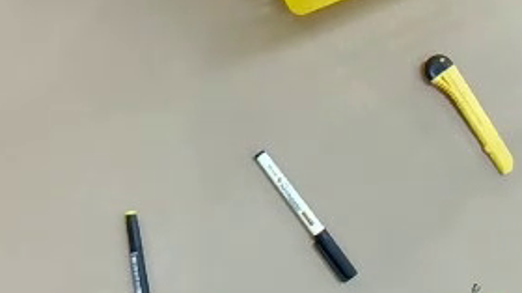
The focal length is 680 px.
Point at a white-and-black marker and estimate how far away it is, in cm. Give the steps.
Pixel: (323, 239)
Opposite edges: (260, 154), (350, 278)
Apparent size = sqrt((350 - 260)^2 + (278 - 154)^2) = 153 px
Actual size ≈ 13.4 cm
Depth = focal length * actual size / apparent size = 680 * 13.4 / 153 = 59.6 cm
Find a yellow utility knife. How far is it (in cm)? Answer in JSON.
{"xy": [442, 73], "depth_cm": 66.8}
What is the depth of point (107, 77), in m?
0.578
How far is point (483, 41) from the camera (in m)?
0.719
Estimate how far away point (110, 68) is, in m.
0.583
